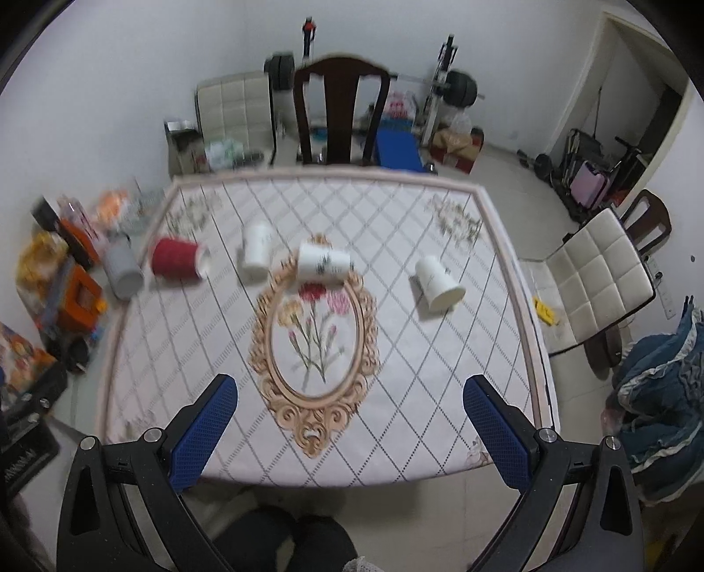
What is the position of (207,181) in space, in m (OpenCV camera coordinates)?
(-0.387, -0.317, 0.616)

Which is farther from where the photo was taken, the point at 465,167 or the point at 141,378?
the point at 465,167

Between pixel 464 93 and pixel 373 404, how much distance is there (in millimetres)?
2005

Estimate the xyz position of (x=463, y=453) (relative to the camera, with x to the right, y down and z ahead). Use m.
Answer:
(0.183, 0.250, 0.359)

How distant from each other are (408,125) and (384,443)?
205.6cm

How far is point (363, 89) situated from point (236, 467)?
7.819ft

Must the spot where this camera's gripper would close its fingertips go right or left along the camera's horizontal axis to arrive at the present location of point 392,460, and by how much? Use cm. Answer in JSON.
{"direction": "right", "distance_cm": 6.2}

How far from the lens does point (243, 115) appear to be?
1.042 meters

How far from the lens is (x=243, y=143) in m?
1.158

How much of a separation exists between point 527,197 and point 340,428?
2.454 metres

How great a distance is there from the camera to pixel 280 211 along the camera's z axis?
0.570 metres

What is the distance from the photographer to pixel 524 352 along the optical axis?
0.450 m

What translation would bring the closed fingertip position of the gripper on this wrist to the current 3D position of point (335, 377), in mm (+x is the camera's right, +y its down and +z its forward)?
(-24, 86, 282)

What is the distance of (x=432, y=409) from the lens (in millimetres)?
394

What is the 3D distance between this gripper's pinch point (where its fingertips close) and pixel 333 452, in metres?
0.296

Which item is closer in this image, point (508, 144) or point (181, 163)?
point (181, 163)

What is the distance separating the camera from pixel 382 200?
1.992 ft

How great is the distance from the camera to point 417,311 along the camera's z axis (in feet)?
1.562

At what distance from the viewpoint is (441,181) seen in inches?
26.22

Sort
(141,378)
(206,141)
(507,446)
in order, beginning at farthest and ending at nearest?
(206,141) → (141,378) → (507,446)

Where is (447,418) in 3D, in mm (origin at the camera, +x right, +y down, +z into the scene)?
(157, 192, 388)

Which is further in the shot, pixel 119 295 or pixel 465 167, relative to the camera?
pixel 465 167

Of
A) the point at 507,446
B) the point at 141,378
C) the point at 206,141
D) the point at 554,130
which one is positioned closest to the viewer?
the point at 507,446

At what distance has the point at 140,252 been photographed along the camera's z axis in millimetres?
496

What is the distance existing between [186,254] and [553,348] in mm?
1129

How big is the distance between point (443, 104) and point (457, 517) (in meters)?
2.580

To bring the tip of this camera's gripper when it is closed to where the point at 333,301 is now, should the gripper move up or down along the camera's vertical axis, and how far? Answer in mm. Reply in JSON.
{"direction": "up", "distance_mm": 32}
